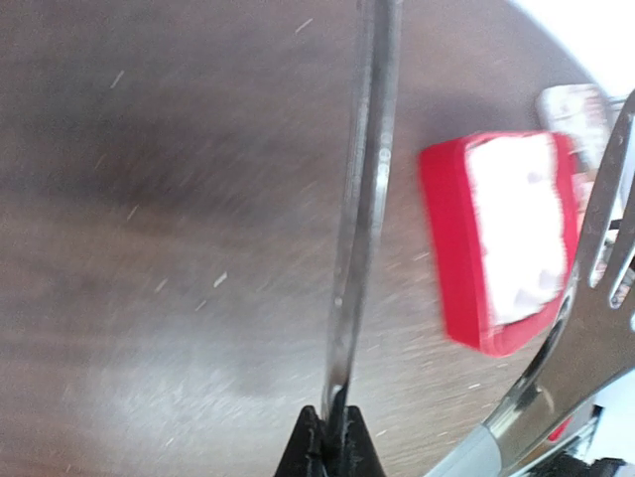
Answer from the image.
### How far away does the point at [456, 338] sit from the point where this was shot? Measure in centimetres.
~27.2 cm.

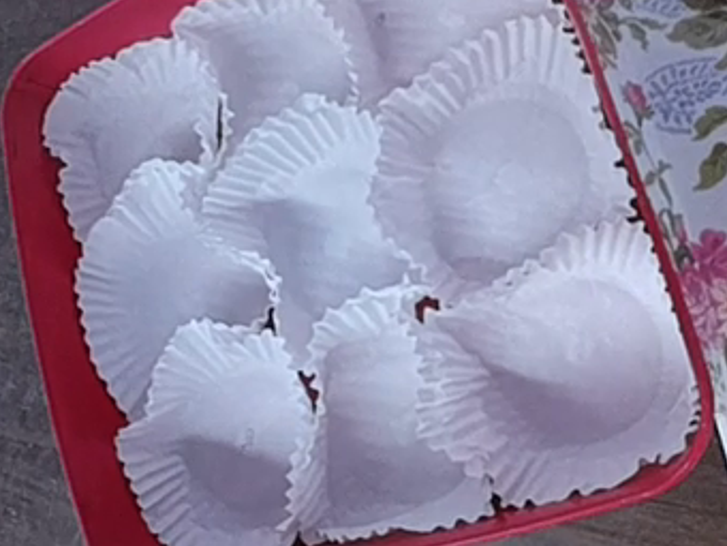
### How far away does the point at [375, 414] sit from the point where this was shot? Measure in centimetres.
~21.0 cm.

